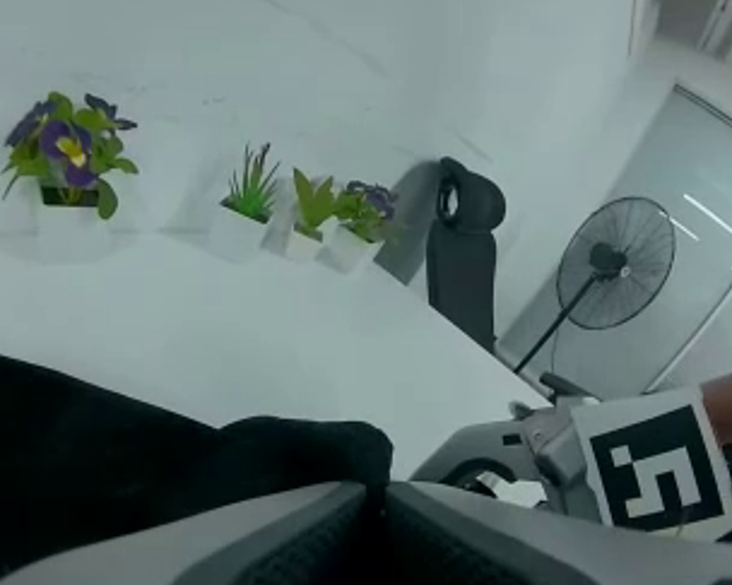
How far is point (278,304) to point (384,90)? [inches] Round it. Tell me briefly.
It's about 16 inches.
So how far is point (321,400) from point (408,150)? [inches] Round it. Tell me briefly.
I get 23 inches.
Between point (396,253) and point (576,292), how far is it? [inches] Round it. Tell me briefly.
It comes to 63 inches.
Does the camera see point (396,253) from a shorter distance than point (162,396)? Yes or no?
no
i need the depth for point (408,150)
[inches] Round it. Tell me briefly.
It's about 29 inches away.
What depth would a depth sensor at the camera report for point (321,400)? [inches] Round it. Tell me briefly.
14 inches.
